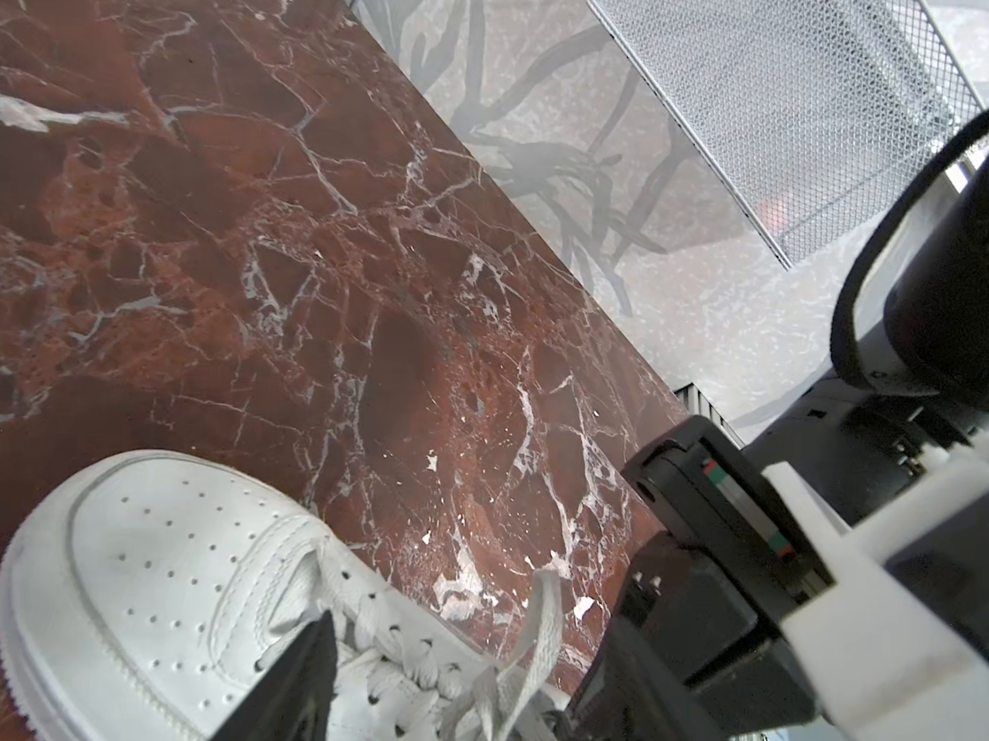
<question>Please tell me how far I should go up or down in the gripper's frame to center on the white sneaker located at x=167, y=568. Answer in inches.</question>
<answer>1.2 inches down</answer>
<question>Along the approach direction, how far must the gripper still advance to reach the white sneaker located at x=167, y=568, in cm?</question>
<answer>5.0 centimeters</answer>
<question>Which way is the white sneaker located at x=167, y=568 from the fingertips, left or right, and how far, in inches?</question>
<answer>3.9 inches left</answer>
